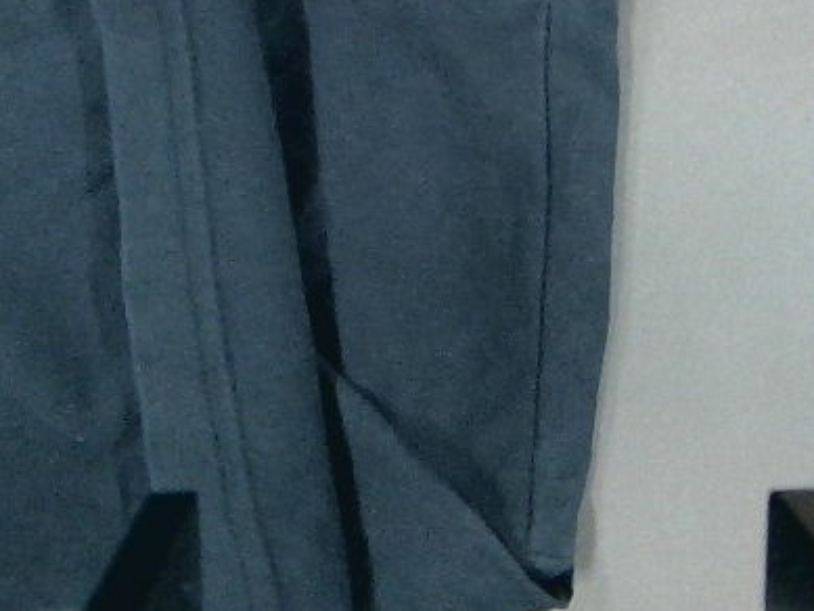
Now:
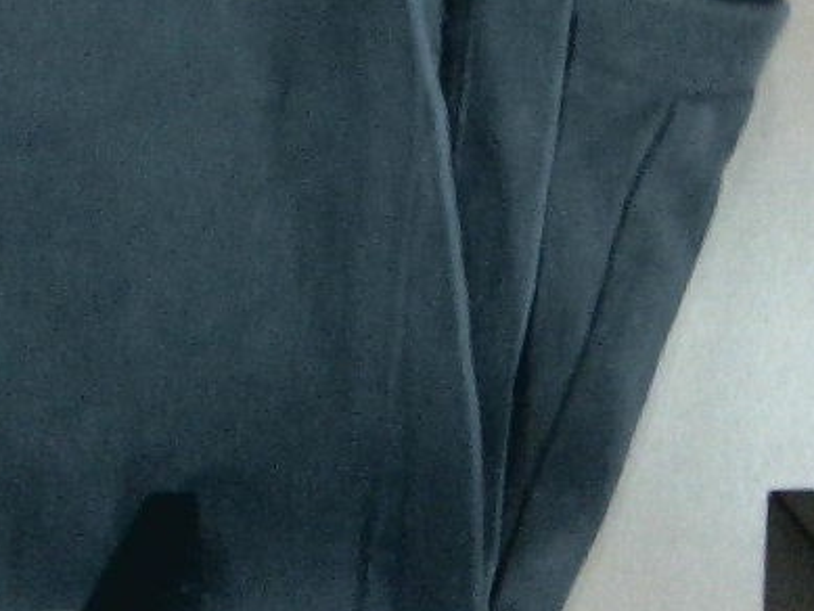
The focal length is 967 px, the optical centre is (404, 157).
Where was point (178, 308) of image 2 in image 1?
[339, 85]
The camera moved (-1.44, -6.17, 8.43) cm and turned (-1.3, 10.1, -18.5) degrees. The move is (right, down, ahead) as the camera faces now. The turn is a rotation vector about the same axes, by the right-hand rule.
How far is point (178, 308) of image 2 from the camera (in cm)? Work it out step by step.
Same point in image 1: (339, 85)
Lens distortion: small
Corrected for the turn = (339, 85) rotated by (1.3, -10.1, 18.5) degrees = (198, 16)
Shift in y = 16 - 308 = -292 px
Pixels from centre = 16 - 157 = -141 px
Depth = (focal length × move down - pixels from centre × move ahead) / shift = (967 × (-6.17) - (-141) × 8.43) / (-292) = (-5966.39 - (-1188.63)) / (-292) = -4777.76 / (-292) = 16.4 cm
